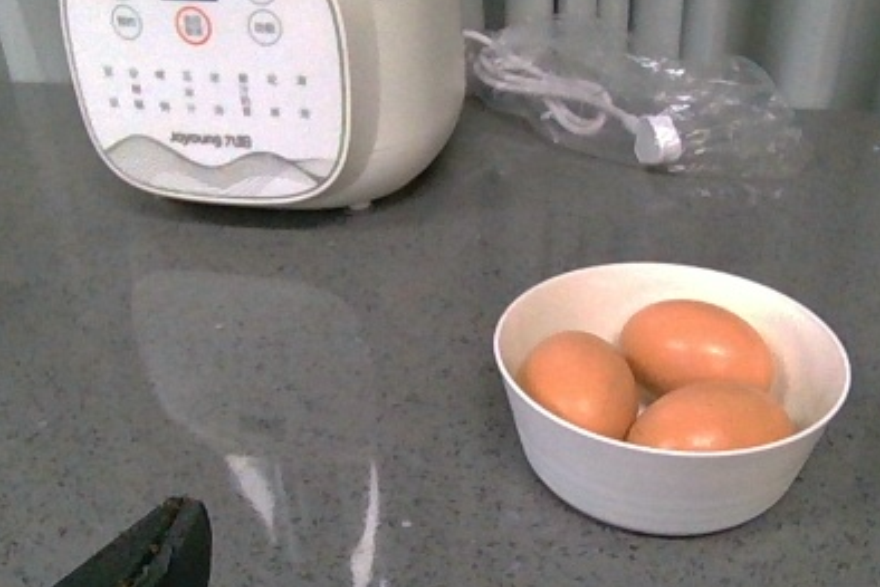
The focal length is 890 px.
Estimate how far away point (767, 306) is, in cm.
33.3
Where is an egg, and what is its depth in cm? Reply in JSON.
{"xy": [577, 373], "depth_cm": 29.9}
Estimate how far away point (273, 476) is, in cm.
31.7
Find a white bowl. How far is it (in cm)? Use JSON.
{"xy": [642, 489], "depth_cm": 27.0}
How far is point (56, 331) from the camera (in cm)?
40.1
